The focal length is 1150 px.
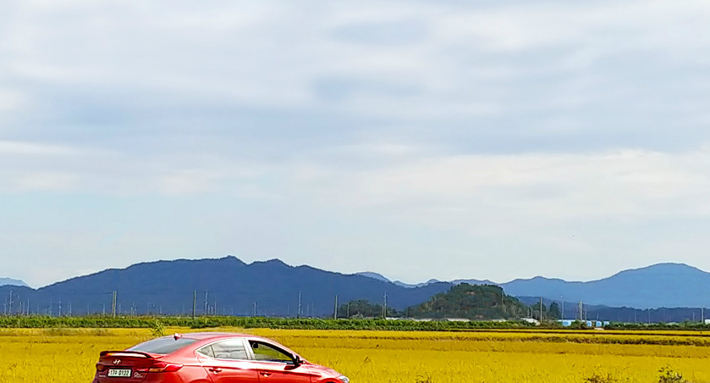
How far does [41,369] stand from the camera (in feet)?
138

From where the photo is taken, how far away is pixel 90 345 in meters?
69.2

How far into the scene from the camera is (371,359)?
181 feet

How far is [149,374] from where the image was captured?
22.4 m

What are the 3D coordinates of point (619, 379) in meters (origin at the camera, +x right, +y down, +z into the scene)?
(10.35, 7.35, 45.51)

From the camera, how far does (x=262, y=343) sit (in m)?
24.5

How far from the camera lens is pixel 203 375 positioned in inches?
903

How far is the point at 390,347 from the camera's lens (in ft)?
245

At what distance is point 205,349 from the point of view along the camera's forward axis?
23.5m

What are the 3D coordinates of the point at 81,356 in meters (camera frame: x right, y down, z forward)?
(-13.14, 7.92, 54.60)

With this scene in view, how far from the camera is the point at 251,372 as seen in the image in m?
23.8
